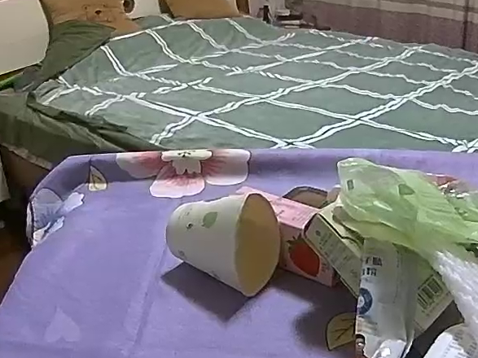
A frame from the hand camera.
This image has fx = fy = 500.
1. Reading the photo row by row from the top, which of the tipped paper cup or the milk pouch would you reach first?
the tipped paper cup
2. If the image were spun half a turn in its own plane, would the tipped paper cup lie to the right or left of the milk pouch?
right
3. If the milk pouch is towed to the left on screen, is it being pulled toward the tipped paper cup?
yes
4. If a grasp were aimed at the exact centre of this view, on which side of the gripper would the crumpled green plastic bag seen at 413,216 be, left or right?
right
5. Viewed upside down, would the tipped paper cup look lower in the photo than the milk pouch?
yes
